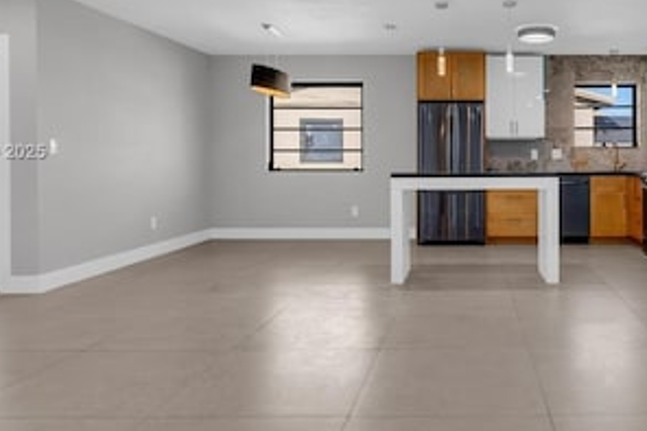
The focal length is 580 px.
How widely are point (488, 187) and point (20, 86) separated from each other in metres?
4.33

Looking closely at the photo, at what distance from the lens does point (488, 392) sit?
9.44 ft

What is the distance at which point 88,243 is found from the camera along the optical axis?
6757 millimetres

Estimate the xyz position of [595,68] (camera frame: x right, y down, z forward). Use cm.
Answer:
(415, -223, 809)

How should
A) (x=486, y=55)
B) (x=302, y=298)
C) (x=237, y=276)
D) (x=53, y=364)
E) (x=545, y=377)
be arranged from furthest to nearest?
(x=486, y=55), (x=237, y=276), (x=302, y=298), (x=53, y=364), (x=545, y=377)

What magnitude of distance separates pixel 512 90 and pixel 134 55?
4865 millimetres

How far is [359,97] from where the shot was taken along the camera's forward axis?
891cm

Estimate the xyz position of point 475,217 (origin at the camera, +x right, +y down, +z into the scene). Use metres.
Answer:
(2.15, 0.03, 7.98)

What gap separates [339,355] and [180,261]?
4294 millimetres

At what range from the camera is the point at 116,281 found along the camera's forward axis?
648cm

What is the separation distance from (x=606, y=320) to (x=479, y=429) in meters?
1.99

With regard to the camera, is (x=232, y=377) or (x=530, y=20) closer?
(x=232, y=377)

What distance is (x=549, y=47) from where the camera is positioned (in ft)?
24.5

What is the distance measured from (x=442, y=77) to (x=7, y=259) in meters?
5.26

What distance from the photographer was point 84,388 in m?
3.47

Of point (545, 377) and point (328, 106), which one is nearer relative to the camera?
point (545, 377)

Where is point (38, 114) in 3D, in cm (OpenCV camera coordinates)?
(-244, -95, 596)

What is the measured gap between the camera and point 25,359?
4.05 meters

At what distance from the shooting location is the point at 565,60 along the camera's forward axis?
8.18 metres

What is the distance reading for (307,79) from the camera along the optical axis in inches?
353

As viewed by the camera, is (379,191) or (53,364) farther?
(379,191)

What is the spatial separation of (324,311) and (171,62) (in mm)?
4858

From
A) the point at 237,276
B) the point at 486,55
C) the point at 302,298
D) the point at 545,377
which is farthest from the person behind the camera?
the point at 486,55
